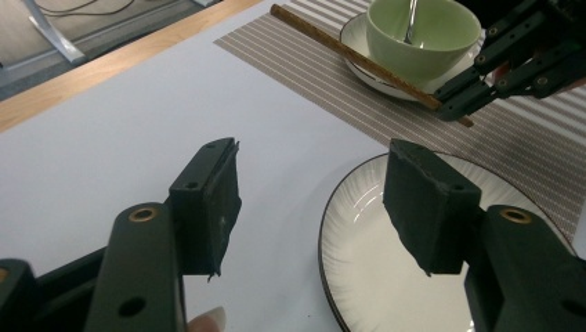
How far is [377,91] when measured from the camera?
1.186ft

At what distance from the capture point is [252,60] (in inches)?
15.36

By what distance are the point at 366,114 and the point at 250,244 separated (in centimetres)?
19.4

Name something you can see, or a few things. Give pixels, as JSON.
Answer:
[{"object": "chopstick", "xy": [346, 51]}]

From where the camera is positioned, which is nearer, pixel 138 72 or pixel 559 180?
pixel 559 180

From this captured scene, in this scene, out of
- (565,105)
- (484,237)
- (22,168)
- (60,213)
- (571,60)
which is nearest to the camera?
(484,237)

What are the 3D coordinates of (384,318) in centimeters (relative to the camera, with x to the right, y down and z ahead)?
(6.3, 10.5, 20.4)

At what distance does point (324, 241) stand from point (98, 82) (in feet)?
1.181

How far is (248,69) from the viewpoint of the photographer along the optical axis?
37.9cm

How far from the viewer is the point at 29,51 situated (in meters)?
1.406

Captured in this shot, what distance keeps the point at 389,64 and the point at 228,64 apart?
19.7cm

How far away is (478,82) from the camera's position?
224mm

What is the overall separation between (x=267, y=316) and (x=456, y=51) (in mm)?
298

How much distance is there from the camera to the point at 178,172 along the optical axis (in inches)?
11.21

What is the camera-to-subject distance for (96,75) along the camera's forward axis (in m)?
0.391

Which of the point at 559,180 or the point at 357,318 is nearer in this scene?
the point at 357,318

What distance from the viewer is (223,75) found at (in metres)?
0.371

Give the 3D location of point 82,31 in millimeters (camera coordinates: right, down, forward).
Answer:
(-1093, -699, 1544)
